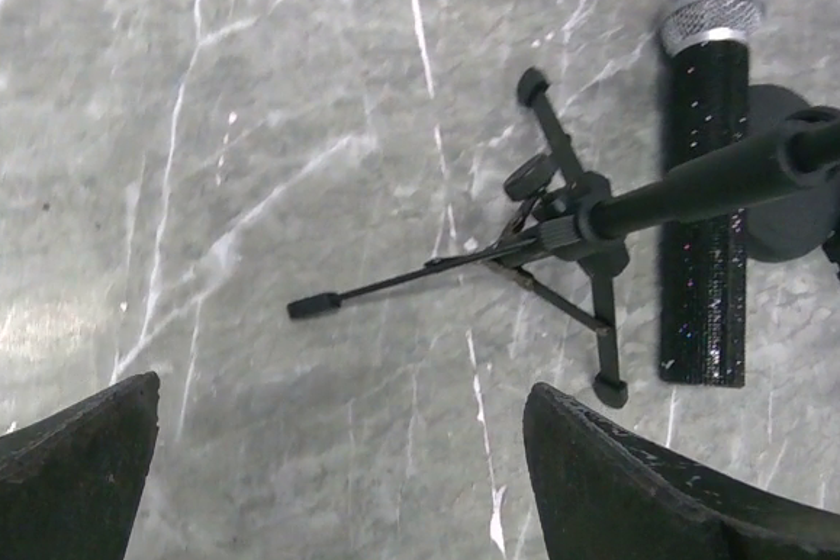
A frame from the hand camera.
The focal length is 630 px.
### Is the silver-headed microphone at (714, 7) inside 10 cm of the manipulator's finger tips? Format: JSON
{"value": false}

